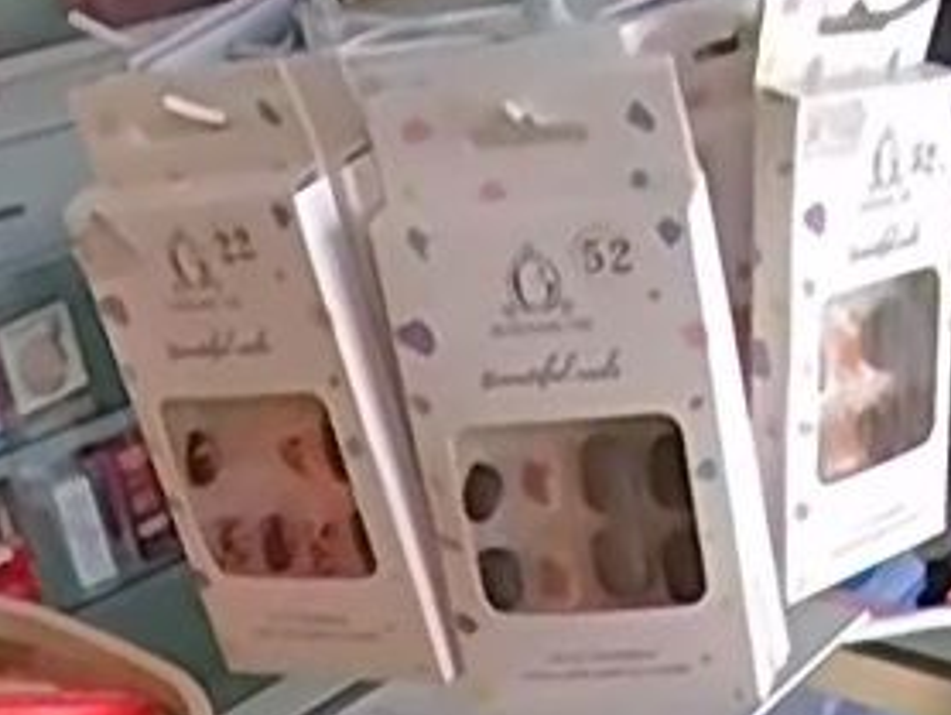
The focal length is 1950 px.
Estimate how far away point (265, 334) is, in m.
0.430
